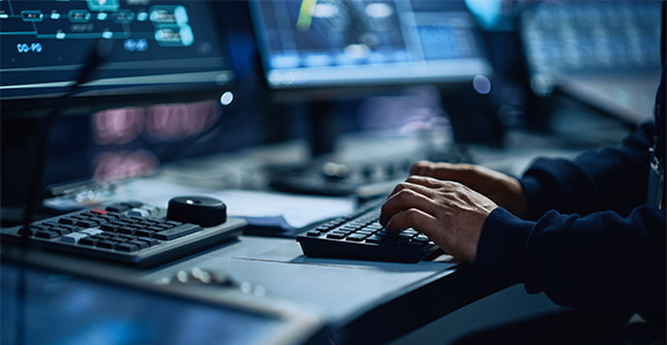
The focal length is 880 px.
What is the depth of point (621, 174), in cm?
117.8
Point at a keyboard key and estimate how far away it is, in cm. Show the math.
Location: (177, 231)
Endpoints: (153, 236), (200, 227)
Span in the image = √((200 - 153)² + (236 - 227)²) = 48 px
Real span ≈ 5.1 cm
Depth = focal length × real span / span in the image = 880 × 5.1 / 48 = 93.5 cm
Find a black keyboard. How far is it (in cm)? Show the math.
Location: (365, 239)
Endpoints: (297, 236), (438, 247)
Span in the image = √((438 - 297)² + (247 - 236)²) = 141 px
Real span ≈ 15.0 cm
Depth = focal length × real span / span in the image = 880 × 15.0 / 141 = 93.6 cm
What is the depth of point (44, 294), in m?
0.701
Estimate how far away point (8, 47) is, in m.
1.011
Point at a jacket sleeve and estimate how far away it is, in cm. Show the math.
Location: (584, 232)
Endpoints: (476, 260), (662, 212)
Span in the image = √((662 - 476)² + (260 - 212)²) = 192 px
Real span ≈ 19.3 cm
Depth = focal length × real span / span in the image = 880 × 19.3 / 192 = 88.5 cm
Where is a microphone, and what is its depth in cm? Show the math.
Location: (47, 127)
Endpoints: (22, 244), (100, 39)
Span in the image = √((100 - 22)² + (244 - 39)²) = 219 px
Real span ≈ 20.4 cm
Depth = focal length × real span / span in the image = 880 × 20.4 / 219 = 82.0 cm
